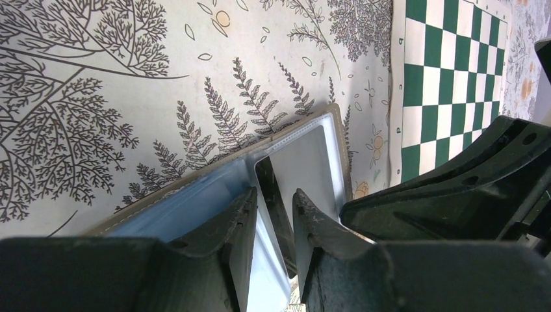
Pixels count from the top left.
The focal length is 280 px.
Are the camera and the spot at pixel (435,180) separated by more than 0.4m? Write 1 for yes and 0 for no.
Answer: 0
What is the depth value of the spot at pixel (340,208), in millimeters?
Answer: 197mm
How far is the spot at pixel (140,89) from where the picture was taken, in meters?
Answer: 0.115m
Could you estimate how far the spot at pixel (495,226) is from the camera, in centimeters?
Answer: 15.0cm
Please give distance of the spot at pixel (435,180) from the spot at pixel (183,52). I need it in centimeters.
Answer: 16.4cm
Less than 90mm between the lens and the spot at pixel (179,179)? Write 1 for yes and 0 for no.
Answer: 0
